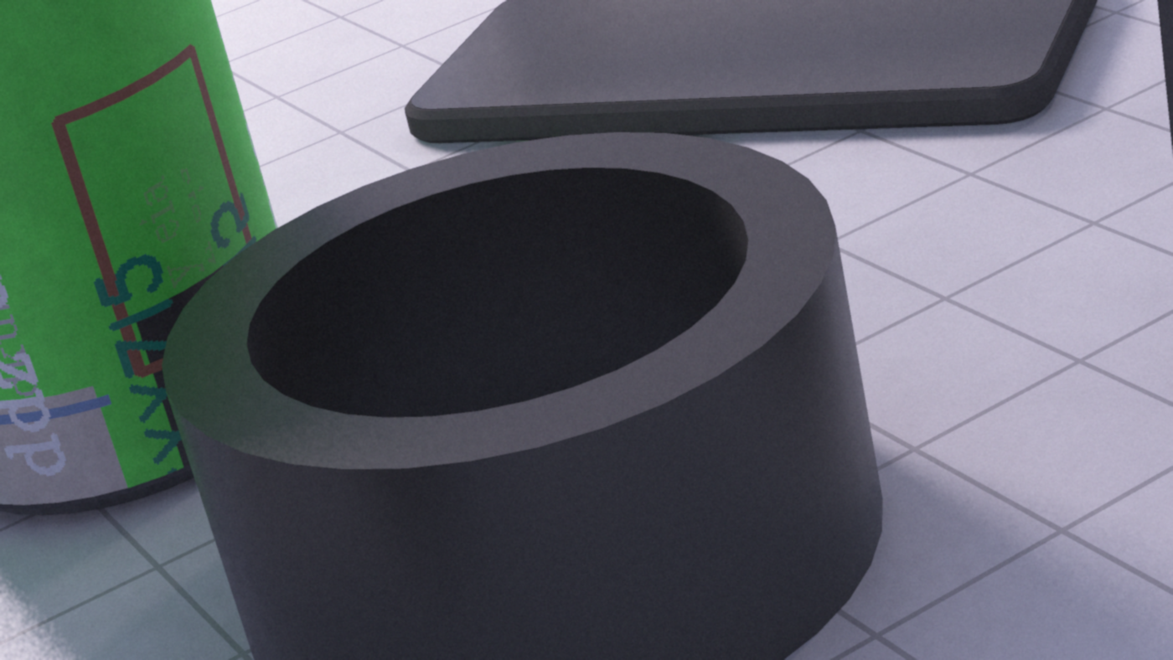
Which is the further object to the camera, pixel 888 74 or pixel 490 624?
pixel 888 74

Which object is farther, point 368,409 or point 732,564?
point 368,409

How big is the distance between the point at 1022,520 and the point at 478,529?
0.296 ft

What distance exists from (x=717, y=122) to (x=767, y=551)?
7.32 inches

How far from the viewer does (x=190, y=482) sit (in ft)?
1.401

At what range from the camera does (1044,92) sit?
1.596 feet

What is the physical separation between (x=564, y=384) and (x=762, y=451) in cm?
8.5

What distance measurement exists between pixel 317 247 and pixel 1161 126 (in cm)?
17.9

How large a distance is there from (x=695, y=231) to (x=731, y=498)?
0.066 m

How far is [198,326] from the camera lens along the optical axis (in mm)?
369

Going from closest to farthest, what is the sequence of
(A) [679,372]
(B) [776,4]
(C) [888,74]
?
(A) [679,372], (C) [888,74], (B) [776,4]

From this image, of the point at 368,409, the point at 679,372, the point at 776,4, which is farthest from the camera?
the point at 776,4

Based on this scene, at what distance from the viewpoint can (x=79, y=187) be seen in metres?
0.396

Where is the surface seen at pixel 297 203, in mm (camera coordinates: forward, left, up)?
(525, 62, 27)

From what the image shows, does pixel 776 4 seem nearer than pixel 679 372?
No

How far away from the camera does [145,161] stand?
401mm

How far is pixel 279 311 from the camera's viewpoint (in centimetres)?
37.8

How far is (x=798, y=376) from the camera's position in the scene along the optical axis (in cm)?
33.7

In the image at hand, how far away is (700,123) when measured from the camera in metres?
0.511

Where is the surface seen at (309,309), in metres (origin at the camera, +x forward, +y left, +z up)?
(0.386, 0.044, 0.003)

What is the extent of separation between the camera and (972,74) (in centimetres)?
49.2

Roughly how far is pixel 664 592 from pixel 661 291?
0.078 metres

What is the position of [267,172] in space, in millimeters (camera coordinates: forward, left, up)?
(544, 71, 35)
